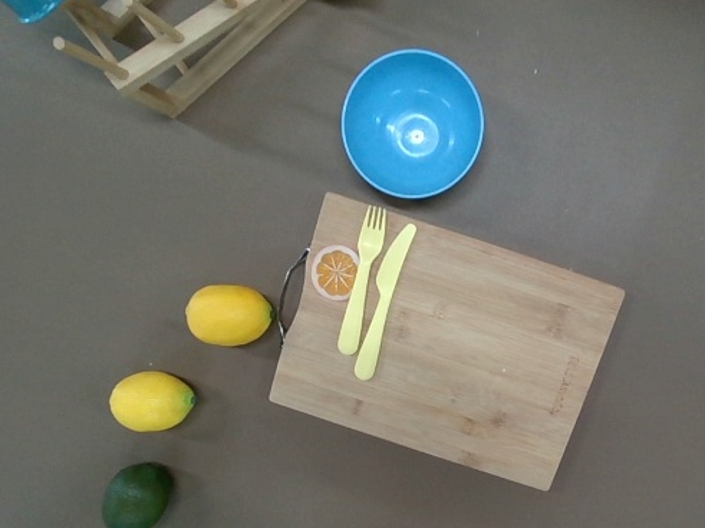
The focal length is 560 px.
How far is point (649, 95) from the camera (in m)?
0.558
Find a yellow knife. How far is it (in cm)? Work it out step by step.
Position in the image: (382, 300)
Opposite edges: (360, 379), (402, 230)
Size in pixels = √((402 − 360)² + (379 − 230)²) = 155 px
True size ≈ 16.6 cm
Depth = focal length × true size ÷ size in pixels = 560 × 16.6 ÷ 155 = 60.0 cm
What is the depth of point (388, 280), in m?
0.586
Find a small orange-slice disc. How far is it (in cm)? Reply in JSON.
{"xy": [335, 273], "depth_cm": 58.7}
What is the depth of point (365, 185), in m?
0.585
